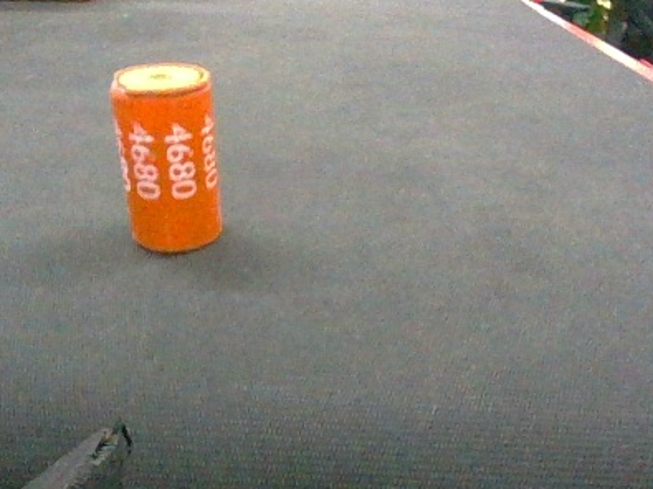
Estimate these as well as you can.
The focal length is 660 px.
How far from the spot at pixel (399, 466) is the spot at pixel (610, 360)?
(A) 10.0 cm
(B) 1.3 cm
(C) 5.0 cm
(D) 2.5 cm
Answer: (A) 10.0 cm
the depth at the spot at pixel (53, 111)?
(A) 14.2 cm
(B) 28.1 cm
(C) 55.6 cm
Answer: (C) 55.6 cm
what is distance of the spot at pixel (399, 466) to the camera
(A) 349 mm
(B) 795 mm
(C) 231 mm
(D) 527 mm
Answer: (C) 231 mm
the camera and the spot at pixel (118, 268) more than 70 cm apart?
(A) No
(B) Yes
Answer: (A) No
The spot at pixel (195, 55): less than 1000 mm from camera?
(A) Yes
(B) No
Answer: (A) Yes
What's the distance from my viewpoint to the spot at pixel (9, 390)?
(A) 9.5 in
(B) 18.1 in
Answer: (A) 9.5 in
